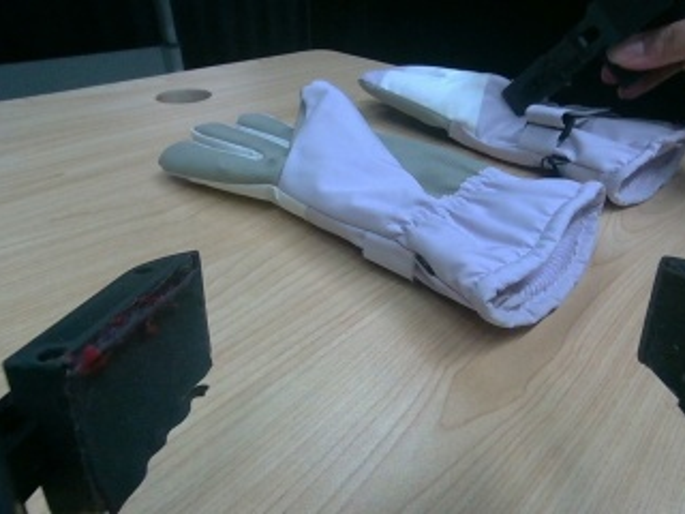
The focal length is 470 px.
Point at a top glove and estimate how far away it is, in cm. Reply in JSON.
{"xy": [606, 148], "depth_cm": 28.5}
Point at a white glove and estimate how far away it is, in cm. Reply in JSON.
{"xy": [493, 240], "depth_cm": 19.5}
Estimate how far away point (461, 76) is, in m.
0.378
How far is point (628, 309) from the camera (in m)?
0.205
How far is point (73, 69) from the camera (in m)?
1.353
